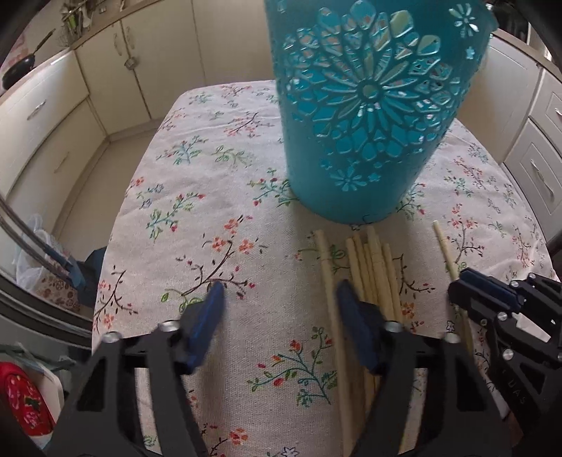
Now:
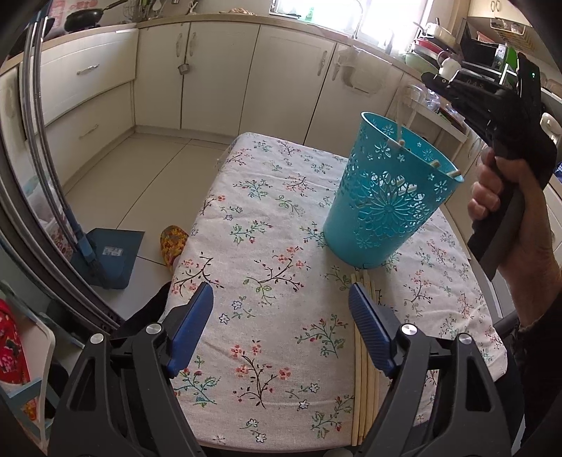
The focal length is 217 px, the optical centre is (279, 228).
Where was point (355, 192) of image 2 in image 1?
[291, 87]
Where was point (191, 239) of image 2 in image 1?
[107, 250]
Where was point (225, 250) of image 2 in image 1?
[139, 254]
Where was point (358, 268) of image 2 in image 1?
[357, 225]
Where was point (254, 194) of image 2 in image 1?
[182, 159]
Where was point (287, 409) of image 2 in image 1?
out of view
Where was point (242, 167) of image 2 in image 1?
[171, 131]
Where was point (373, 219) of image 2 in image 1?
[346, 128]
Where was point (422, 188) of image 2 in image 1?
[427, 23]
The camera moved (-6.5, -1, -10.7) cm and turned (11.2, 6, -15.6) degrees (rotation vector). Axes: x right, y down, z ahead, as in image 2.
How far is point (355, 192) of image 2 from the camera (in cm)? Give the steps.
Match in image 1: (291, 87)
Lens distortion: too large to triangulate
Estimated depth ≈ 20.6 cm
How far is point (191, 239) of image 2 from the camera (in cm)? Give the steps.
Match in image 1: (107, 250)
Lens distortion: too large to triangulate
Estimated depth ≈ 22.7 cm
